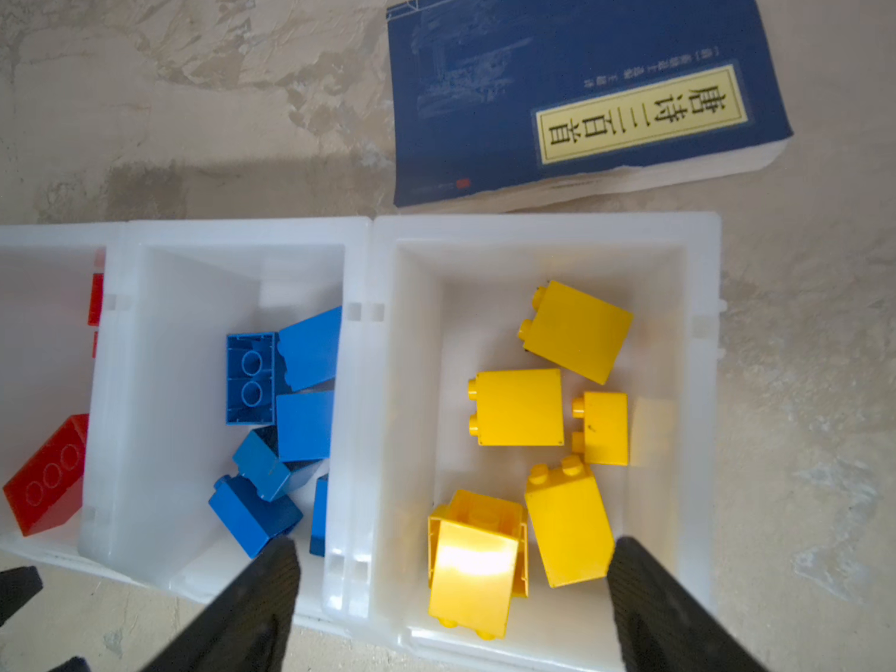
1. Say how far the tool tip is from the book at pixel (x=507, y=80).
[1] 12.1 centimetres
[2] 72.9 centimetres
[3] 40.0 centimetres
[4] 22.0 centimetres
4
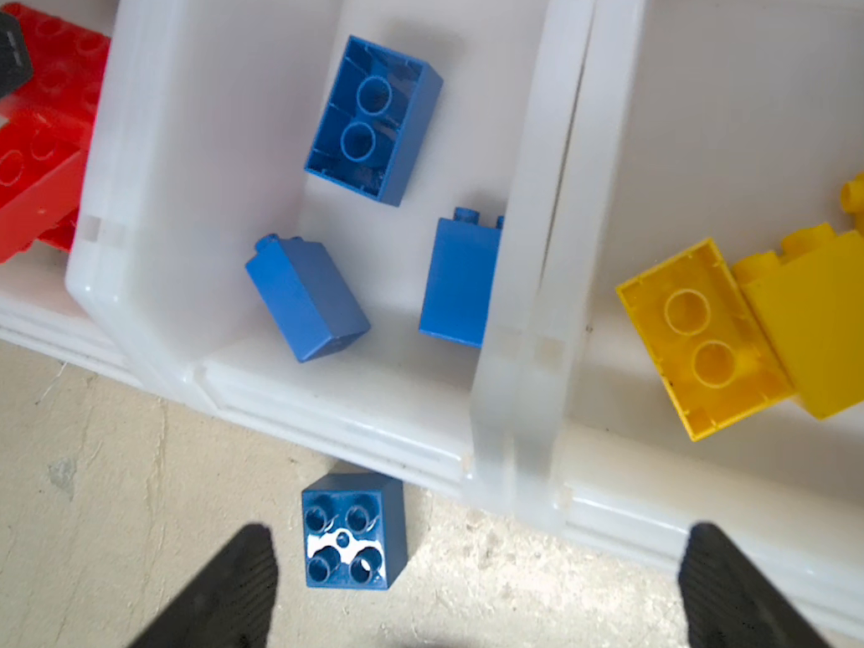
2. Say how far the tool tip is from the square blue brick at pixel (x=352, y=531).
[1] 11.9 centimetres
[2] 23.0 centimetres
1
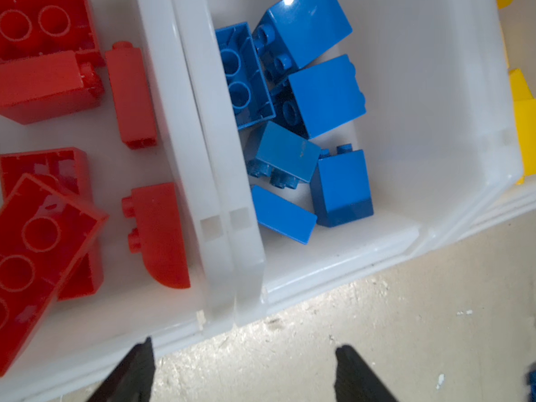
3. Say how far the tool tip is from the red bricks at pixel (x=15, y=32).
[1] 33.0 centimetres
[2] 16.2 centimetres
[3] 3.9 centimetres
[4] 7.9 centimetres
2
